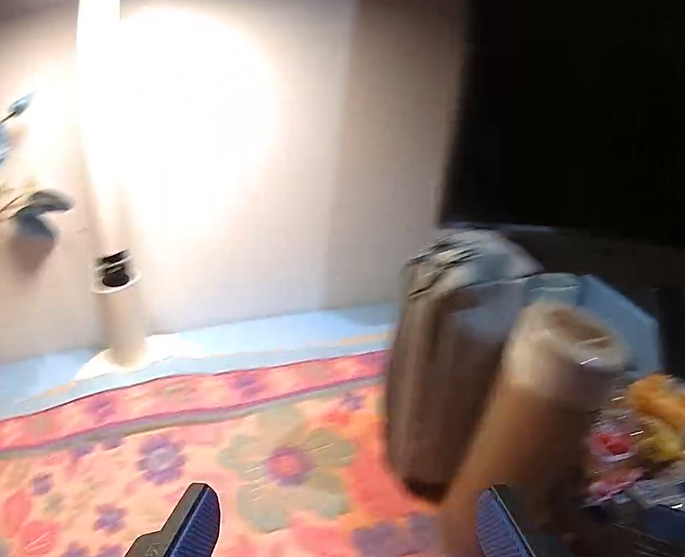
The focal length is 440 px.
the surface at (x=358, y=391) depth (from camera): 44 cm
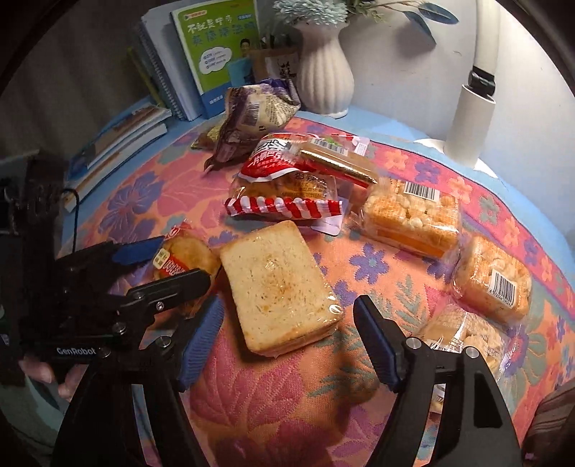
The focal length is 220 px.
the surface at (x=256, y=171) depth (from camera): 17 cm
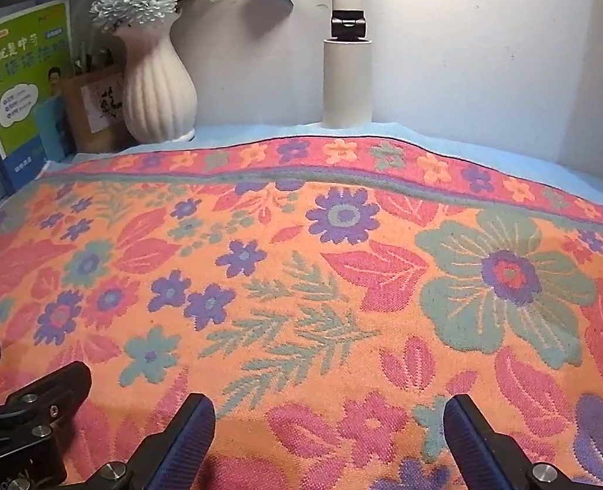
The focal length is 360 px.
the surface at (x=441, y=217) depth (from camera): 23 cm
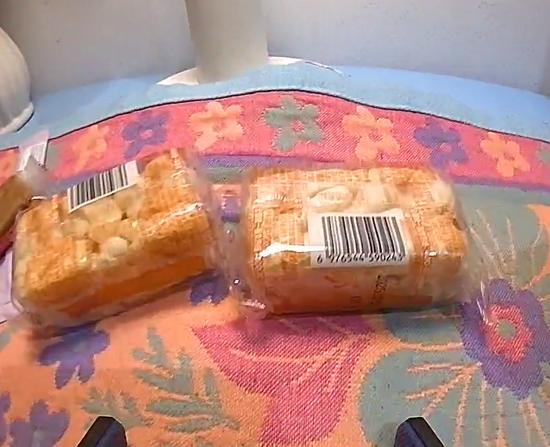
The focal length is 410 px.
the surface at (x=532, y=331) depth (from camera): 13 cm
